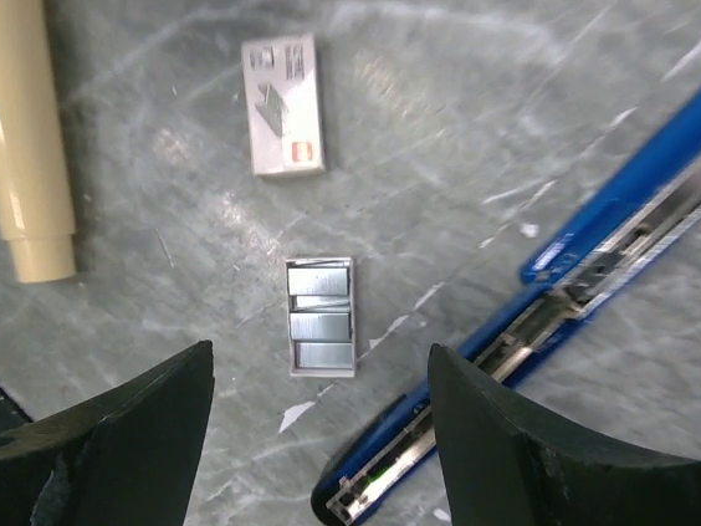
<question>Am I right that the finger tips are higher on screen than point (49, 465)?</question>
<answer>yes</answer>
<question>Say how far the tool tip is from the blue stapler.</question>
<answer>14.1 cm</answer>
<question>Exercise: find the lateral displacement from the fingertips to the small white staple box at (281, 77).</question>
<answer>left by 1.8 cm</answer>
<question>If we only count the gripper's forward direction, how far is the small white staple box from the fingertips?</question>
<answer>11.6 cm</answer>
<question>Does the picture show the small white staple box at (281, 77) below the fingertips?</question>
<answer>no</answer>
